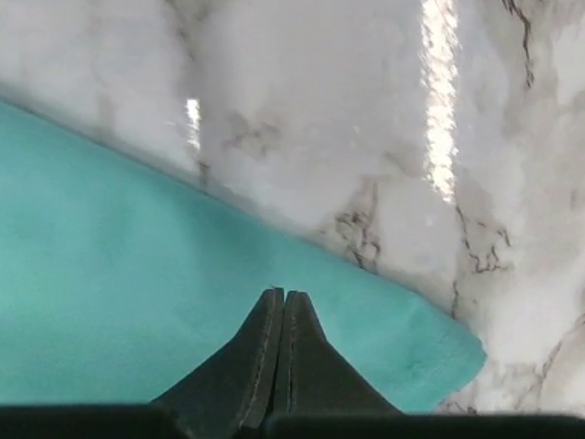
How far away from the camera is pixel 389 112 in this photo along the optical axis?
0.171 m

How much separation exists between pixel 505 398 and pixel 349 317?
0.253ft

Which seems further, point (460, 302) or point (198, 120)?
point (460, 302)

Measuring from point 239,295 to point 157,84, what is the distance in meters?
0.068

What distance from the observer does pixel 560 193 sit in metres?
0.184

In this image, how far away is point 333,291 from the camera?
0.190 m

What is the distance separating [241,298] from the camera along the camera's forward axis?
0.613 feet

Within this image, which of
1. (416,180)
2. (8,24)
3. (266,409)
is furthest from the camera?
(416,180)

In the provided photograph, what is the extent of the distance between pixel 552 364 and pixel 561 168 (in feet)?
0.255

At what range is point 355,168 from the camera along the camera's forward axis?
178 mm

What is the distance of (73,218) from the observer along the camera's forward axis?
0.571 ft

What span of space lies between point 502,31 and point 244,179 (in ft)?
0.277

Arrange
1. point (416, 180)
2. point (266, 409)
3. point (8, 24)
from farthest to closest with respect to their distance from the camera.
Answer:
point (416, 180)
point (8, 24)
point (266, 409)

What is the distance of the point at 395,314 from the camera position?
0.638ft

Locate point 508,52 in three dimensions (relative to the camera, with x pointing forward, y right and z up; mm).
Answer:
(164, 61, 47)

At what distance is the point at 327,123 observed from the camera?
0.562 feet

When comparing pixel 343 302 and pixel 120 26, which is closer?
pixel 120 26

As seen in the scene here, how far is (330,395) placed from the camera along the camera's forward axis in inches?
3.21

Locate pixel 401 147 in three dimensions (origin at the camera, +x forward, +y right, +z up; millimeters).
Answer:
(175, 32, 21)

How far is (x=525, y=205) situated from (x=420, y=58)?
2.34 inches

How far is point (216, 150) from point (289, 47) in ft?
0.118

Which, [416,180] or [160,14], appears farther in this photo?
[416,180]

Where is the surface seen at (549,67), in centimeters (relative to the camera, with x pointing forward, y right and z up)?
(16.7, 7.3, 4.3)
